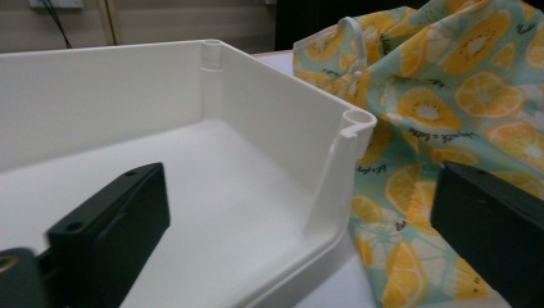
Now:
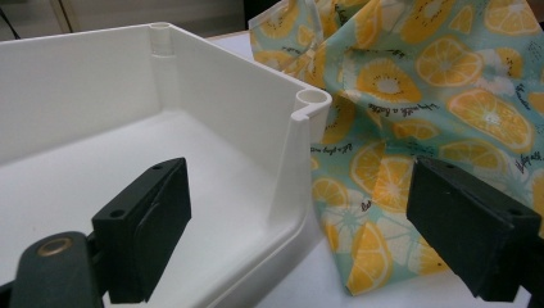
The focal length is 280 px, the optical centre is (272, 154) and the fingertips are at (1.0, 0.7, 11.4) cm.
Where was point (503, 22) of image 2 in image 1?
out of view
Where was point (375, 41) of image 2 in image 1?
[418, 71]
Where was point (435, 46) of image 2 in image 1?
[474, 79]
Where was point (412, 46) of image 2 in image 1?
[452, 78]
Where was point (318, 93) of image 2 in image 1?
[364, 114]
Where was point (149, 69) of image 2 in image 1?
[196, 81]
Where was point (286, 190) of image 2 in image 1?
[326, 203]
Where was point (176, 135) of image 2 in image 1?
[213, 144]
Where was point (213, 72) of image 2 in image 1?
[260, 88]
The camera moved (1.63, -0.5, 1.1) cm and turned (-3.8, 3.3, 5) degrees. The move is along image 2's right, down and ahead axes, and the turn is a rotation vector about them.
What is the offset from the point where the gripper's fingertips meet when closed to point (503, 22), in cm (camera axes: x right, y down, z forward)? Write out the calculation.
Same point in image 1: out of view, so can't triangulate
Depth by eye ~ 20.6 cm
Right of the camera ~ 17.3 cm
Down from the camera ~ -9.8 cm
From the fingertips = (right, down, depth) - fingertips = (17.3, -9.8, 20.6) - (1.0, 0.7, 11.4) = (16.3, -10.5, 9.2) cm
Between the fingers? no
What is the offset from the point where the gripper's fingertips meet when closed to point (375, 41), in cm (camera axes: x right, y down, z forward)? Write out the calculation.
Same point in image 1: (418, 71)
Lens distortion: small
Corrected for the turn = (418, 71) rotated by (3.8, -3.3, -5) degrees = (393, 41)
Shift in x = 393 - 375 = 18 px
Pixels from centre = 393 - 272 = 121 px
Depth = (focal length * move right - pixels from centre * move ahead) / shift = (280 * 1.63 - 121 * 1.1) / 18 = (456.4 - 133.1) / 18 = 323.3 / 18 = 18.0 cm
Right of the camera = (x - centre x) * depth / focal length = (375 - 272) * 18.0 / 280 = 6.6 cm
Down from the camera = (y - centre y) * depth / focal length = (41 - 154) * 18.0 / 280 = -7.3 cm
From the fingertips = (right, down, depth) - fingertips = (6.6, -7.3, 18.0) - (1.0, 0.7, 11.4) = (5.6, -8.0, 6.6) cm
Between the fingers? no
